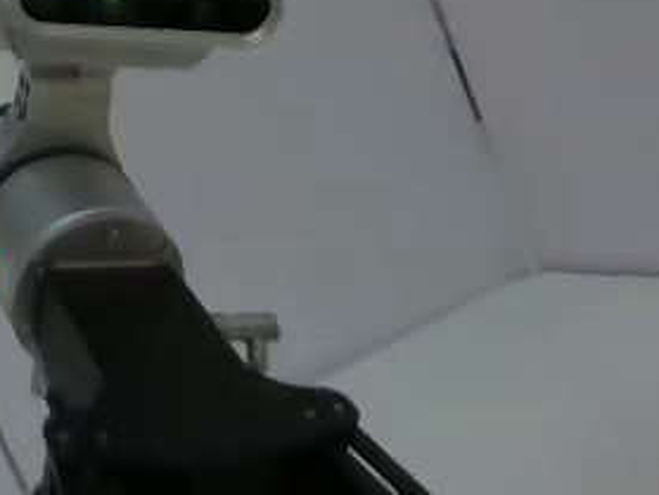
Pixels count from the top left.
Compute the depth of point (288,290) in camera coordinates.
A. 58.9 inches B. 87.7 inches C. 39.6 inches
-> C
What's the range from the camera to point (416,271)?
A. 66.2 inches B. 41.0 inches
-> B
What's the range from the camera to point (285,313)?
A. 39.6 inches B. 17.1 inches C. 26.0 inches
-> A
